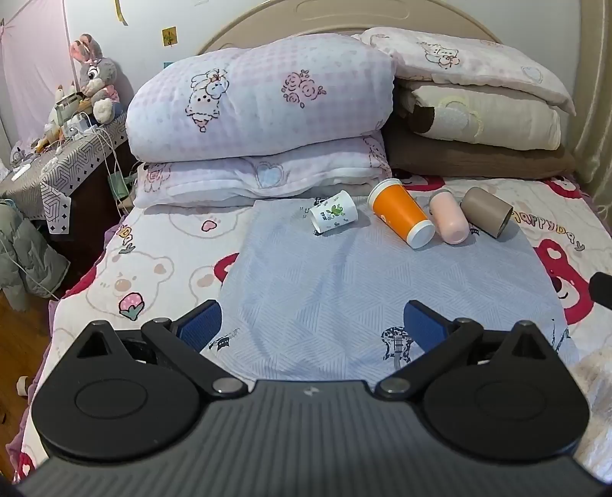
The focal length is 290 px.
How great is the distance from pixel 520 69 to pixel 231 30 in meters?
0.982

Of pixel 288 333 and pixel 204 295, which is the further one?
pixel 204 295

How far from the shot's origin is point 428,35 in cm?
66.6

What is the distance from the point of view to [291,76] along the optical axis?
49.7 centimetres

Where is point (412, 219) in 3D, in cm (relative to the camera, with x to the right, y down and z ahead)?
(18.8, -3.4, 49.8)

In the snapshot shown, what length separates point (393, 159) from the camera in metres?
0.694

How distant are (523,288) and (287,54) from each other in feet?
2.179

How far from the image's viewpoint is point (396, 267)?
0.494m

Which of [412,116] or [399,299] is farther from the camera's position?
[412,116]

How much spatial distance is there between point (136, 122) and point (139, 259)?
32.4 cm

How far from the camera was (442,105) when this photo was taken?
58.0 cm

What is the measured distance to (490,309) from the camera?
0.400m

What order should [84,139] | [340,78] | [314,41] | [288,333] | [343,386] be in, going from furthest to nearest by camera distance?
[84,139] > [314,41] > [340,78] > [288,333] > [343,386]

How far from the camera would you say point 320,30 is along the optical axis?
2.721ft

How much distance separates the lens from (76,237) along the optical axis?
0.878 meters

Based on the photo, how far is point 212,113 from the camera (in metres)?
0.533

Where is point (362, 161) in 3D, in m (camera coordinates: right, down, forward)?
(0.115, -0.167, 0.602)

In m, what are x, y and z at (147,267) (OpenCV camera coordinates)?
(-0.366, 0.066, 0.567)

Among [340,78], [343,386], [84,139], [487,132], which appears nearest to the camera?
[343,386]

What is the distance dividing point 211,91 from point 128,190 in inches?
37.64

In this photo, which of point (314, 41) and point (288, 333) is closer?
point (288, 333)

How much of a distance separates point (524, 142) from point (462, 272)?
0.477 meters

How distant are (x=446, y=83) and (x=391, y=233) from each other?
419 mm
